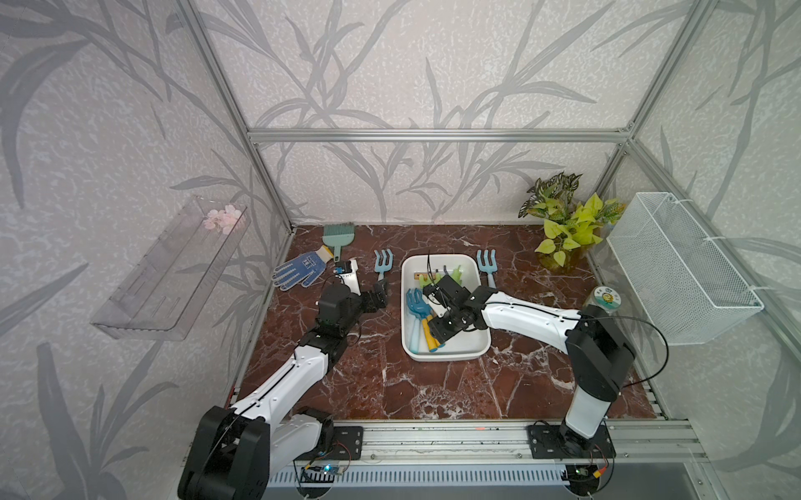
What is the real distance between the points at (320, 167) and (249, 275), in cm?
43.2
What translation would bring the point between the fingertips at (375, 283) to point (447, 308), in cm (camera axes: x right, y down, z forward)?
18.6, 4.6, -13.0
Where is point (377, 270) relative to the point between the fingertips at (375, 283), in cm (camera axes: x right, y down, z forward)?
-2.9, -2.0, 23.2
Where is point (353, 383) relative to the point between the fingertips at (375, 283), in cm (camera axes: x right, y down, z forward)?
-6.2, 27.6, -0.3
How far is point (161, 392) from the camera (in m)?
0.675
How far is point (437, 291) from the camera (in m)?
0.716
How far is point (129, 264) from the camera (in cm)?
60.2
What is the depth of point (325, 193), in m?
1.161
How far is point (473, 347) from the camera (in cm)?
91.3
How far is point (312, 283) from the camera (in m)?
1.054
